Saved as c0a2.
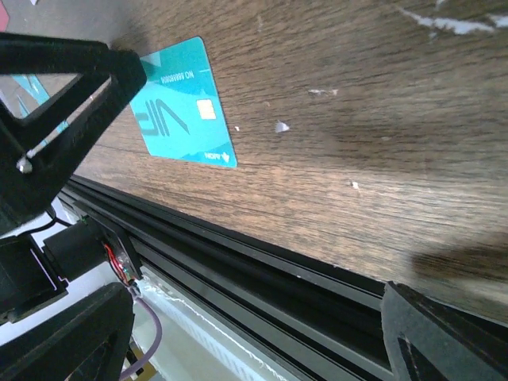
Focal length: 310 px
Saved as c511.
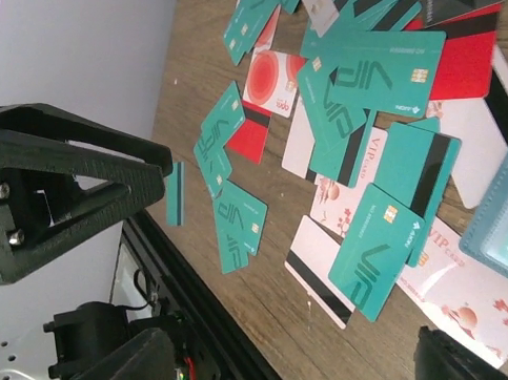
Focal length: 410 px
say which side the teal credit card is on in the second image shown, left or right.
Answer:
right
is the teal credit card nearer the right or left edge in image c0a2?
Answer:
left
